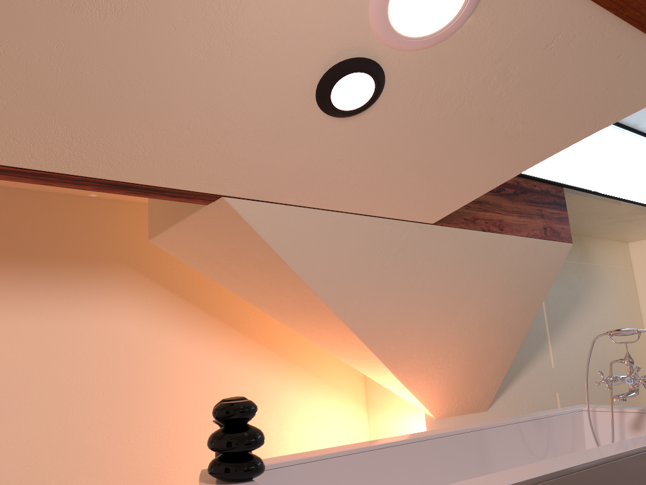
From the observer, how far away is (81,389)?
2854 millimetres

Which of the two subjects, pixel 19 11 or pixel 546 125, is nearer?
pixel 19 11

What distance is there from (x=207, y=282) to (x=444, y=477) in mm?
1841

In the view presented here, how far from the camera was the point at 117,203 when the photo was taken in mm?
3153

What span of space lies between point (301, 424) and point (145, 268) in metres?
1.39

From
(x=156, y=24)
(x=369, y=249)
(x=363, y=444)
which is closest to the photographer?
(x=156, y=24)

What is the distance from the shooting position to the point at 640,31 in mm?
2060

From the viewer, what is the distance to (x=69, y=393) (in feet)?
9.25

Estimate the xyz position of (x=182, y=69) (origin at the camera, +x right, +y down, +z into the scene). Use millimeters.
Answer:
(-398, -554, 1583)

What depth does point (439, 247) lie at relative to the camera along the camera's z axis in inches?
108

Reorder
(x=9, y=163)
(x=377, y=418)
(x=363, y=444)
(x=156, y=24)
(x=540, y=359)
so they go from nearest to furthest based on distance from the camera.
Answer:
(x=156, y=24), (x=9, y=163), (x=363, y=444), (x=377, y=418), (x=540, y=359)

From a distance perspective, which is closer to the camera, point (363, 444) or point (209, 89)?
point (209, 89)

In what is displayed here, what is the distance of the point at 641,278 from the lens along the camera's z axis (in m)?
5.33

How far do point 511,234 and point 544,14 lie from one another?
4.46ft

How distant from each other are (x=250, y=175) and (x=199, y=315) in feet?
5.00

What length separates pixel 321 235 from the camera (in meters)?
2.33

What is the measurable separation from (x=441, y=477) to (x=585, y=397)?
2.93m

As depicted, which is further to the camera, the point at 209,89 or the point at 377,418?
the point at 377,418

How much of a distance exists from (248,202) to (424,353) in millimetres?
1514

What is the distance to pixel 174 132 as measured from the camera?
1.73 metres

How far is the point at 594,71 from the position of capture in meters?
2.17

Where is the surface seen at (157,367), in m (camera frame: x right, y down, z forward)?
(-0.92, 0.57, 3.10)

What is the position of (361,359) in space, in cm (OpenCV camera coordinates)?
(21, 51, 302)
